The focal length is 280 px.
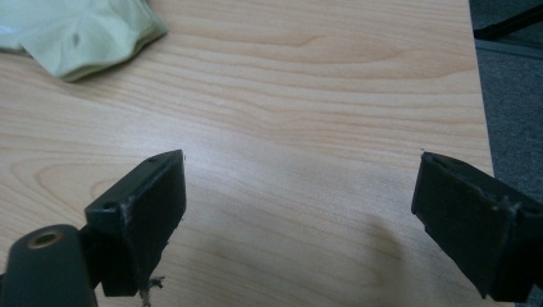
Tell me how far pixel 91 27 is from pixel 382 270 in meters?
0.203

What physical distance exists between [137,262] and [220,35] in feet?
0.511

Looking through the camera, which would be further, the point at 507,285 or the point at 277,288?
the point at 277,288

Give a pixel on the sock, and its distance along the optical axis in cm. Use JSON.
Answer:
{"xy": [77, 32], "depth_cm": 16.5}

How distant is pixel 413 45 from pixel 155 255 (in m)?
0.183

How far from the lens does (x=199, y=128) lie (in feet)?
0.466

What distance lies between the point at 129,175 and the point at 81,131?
0.091 m

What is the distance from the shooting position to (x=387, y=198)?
120 millimetres

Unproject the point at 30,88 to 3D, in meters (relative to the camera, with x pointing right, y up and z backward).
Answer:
(-0.139, 0.037, -0.160)

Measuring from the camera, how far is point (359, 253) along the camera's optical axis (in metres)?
0.109

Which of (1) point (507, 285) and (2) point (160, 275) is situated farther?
(2) point (160, 275)

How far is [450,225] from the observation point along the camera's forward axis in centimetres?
7.6

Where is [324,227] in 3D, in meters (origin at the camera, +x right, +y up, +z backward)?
(0.022, -0.030, -0.114)

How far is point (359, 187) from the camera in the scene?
0.405ft

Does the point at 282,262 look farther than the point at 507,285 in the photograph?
Yes

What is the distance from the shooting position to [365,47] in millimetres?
174

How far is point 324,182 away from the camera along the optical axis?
0.125m

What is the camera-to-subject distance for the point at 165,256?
10.9 centimetres
